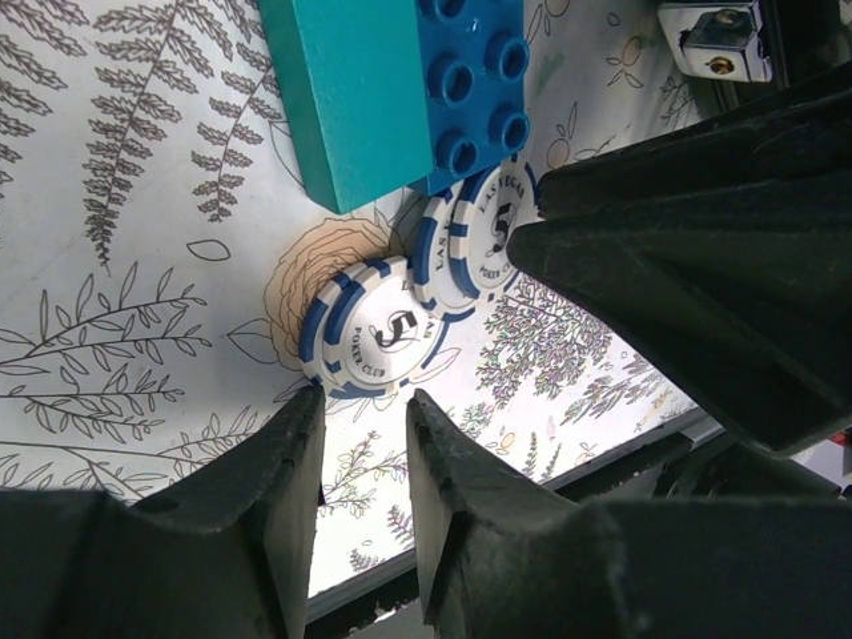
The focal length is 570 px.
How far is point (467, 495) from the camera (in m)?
0.08
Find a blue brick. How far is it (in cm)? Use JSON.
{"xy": [471, 29], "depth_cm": 11.6}
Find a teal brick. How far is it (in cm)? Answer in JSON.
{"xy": [345, 52], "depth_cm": 10.0}
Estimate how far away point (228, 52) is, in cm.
10.1
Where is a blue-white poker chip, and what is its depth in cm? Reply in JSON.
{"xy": [385, 336], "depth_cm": 14.8}
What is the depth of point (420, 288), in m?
0.14
